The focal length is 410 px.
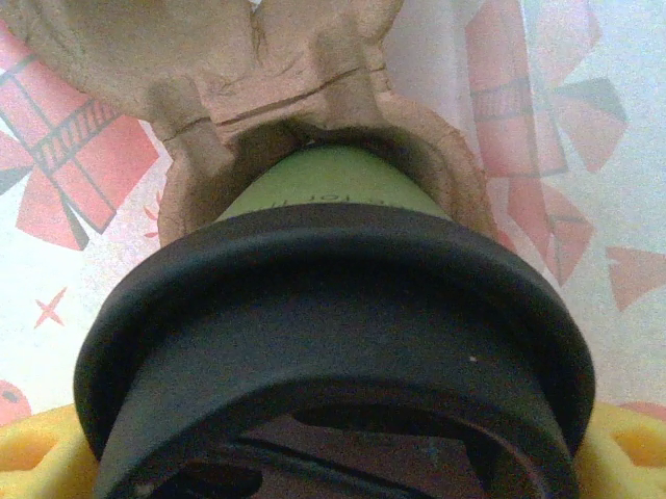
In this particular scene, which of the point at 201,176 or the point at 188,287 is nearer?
the point at 188,287

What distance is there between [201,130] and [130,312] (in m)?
0.082

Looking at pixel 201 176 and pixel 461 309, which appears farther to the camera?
pixel 201 176

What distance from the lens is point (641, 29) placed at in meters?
0.134

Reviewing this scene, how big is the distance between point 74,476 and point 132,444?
0.020 m

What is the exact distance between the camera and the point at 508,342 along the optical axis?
0.206 feet

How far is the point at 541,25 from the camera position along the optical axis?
0.440ft

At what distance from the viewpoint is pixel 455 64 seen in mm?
141

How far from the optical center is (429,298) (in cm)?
5.9

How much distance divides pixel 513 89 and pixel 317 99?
0.073 m

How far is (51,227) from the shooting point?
0.512 ft

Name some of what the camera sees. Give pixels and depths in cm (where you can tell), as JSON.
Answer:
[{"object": "black lid", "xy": [333, 301], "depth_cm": 5.5}, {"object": "brown pulp carrier", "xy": [209, 94], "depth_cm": 12.5}, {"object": "takeout coffee", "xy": [324, 187]}]

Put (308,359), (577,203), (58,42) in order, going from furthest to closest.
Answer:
1. (577,203)
2. (58,42)
3. (308,359)

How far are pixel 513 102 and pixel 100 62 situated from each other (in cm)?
13.6

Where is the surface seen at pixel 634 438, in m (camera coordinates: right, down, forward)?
(0.051, 0.031, 0.069)

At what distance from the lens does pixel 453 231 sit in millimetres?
59

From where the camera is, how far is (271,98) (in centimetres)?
12.2

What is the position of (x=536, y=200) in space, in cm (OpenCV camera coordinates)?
(8.0, -2.1, 16.1)
